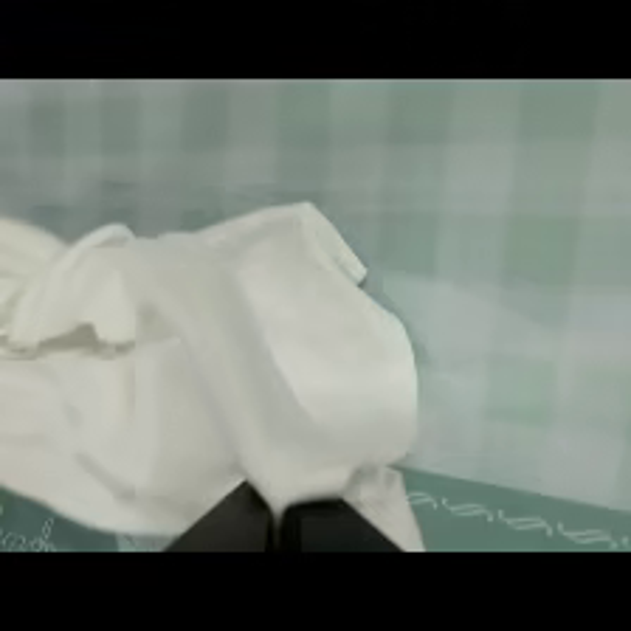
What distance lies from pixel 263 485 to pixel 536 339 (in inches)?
11.08

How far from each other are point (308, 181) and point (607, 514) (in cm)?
28.5

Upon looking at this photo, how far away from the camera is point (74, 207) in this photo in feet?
1.804

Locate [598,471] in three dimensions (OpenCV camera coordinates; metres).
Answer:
(0.195, 0.073, 0.389)

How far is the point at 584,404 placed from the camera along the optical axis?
388 mm

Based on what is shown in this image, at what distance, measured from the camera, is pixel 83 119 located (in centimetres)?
53.4

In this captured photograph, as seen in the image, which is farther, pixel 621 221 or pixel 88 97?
pixel 88 97

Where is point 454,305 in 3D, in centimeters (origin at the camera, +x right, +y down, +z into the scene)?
(11.6, -2.9, 41.5)

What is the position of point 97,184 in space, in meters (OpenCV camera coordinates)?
(-0.147, -0.138, 0.536)

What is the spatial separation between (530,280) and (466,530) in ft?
0.549

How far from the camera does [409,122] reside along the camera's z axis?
41.3cm

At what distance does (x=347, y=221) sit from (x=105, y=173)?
21.7 cm

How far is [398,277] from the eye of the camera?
42.9 centimetres

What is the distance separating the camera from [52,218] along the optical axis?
562 millimetres

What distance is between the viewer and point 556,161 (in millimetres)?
380

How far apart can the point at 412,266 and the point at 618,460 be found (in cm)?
17.0

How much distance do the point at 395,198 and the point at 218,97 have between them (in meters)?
0.159

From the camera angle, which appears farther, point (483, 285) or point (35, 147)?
point (35, 147)

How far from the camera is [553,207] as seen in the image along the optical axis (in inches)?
15.11

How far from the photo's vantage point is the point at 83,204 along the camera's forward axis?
1.789ft

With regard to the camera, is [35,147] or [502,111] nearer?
[502,111]
